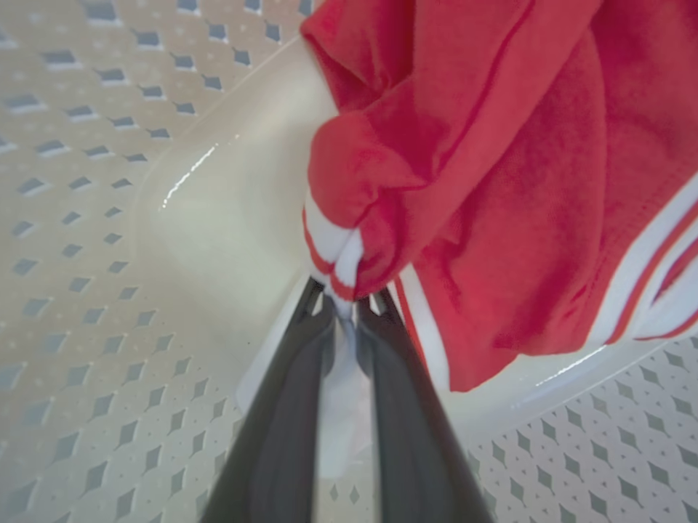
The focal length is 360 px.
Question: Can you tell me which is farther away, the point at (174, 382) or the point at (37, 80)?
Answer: point at (174, 382)

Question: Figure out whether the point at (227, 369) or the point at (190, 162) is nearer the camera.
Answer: point at (190, 162)

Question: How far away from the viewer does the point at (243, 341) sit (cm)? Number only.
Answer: 14.7

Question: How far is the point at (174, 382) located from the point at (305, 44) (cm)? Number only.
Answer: 13.3

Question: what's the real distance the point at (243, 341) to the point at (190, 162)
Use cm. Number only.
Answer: 7.5

